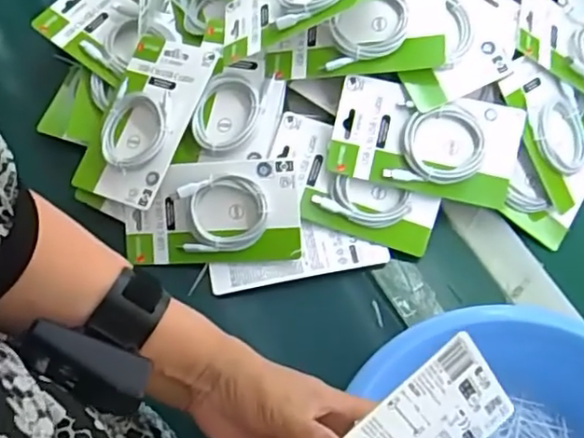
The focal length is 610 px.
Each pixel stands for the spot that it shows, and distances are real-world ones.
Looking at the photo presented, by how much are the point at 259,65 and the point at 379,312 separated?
284 mm

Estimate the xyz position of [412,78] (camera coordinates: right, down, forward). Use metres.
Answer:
(0.122, -0.142, 0.621)

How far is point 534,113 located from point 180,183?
37.2 centimetres

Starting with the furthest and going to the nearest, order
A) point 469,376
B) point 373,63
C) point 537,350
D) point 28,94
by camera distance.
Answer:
point 28,94 → point 373,63 → point 537,350 → point 469,376

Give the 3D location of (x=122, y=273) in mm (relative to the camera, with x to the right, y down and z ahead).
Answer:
(-105, 34, 380)

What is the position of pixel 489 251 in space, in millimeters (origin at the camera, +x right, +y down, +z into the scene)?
(208, 34, 646)

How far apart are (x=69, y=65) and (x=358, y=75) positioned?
0.341 m

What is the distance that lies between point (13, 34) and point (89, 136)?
0.195 metres

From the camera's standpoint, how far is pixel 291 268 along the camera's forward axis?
2.027 feet

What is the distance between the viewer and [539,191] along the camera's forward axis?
0.658m

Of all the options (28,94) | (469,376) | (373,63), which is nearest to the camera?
(469,376)

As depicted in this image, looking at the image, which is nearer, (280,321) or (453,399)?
(453,399)

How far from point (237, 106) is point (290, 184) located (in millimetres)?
100

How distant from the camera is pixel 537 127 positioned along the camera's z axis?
2.079 feet

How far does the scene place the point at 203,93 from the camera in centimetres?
63.9

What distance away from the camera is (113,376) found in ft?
1.085

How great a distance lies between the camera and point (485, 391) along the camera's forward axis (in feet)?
1.244

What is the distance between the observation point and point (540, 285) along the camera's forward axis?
0.632m

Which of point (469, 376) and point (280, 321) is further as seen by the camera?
point (280, 321)

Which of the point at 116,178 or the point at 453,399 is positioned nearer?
the point at 453,399

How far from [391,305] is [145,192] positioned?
0.893 ft

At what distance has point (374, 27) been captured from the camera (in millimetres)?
616

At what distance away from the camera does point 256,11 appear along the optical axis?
0.655 m
